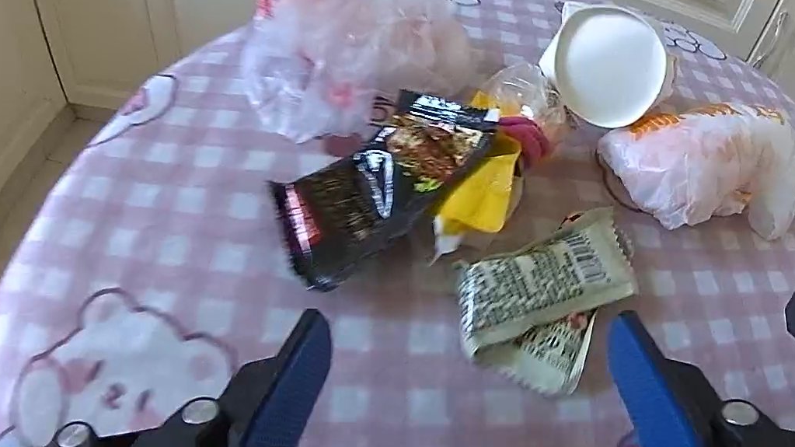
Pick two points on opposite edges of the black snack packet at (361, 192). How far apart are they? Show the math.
True span: about 8.7 cm
Opposite edges: (286, 248), (476, 108)
Span in pixels = sqrt((476 - 286)^2 + (248 - 108)^2) = 236 px
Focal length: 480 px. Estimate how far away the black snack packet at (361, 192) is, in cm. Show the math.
Distance from the camera = focal length * true span / span in pixels = 480 * 8.7 / 236 = 17.7 cm
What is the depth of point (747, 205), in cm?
22.2
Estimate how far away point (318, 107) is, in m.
0.201
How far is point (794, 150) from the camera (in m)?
0.208
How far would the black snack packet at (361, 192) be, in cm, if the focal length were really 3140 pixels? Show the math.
Distance from the camera = focal length * true span / span in pixels = 3140 * 8.7 / 236 = 115.8 cm
